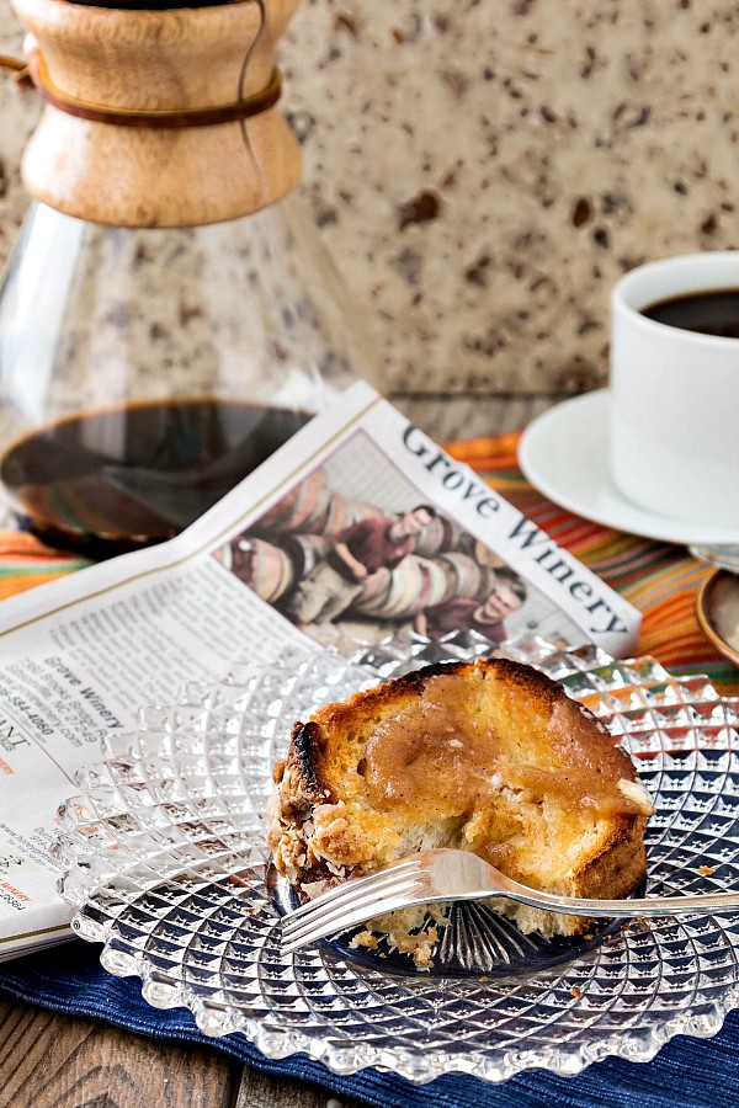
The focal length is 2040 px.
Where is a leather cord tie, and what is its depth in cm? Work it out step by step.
Position in the image: (152, 117)
Edges: (43, 97), (270, 107)
Apparent size = sqrt((270 - 43)**2 + (107 - 97)**2) = 227 px
Actual size ~ 7.7 cm
Distance = focal length * actual size / apparent size = 2040 * 7.7 / 227 = 69.2 cm
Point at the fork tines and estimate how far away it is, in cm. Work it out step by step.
Position in the image: (351, 905)
Edges: (282, 936), (420, 873)
Apparent size = sqrt((420 - 282)**2 + (936 - 873)**2) = 152 px
Actual size ~ 3.9 cm
Distance = focal length * actual size / apparent size = 2040 * 3.9 / 152 = 52.3 cm
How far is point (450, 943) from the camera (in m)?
0.543
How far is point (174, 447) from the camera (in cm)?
75.1
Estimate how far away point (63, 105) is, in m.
0.699
